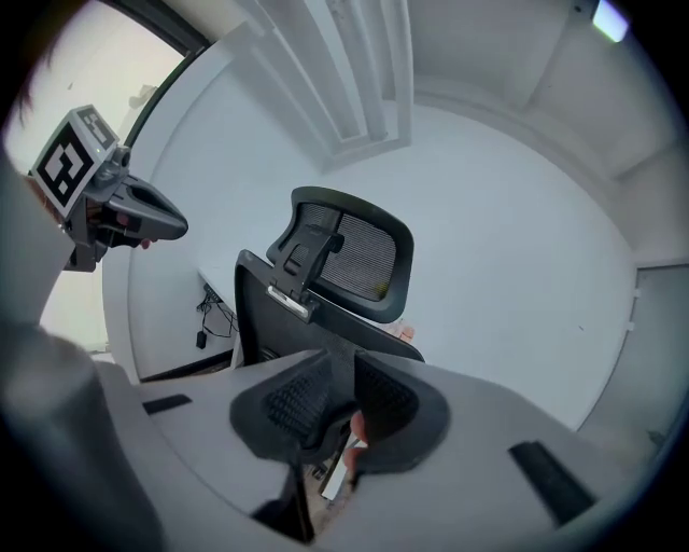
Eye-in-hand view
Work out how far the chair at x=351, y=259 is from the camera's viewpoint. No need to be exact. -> 28 centimeters
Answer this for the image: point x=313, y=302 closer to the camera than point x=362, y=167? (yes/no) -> Yes
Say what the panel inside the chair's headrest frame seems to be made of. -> It seems to be made of woven mesh.
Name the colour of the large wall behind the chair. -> The wall behind the chair is white.
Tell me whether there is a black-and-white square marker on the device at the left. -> Yes, the device at the left has a black-and-white square marker on it.
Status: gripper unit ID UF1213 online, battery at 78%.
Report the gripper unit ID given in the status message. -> The gripper unit ID is UF1213.
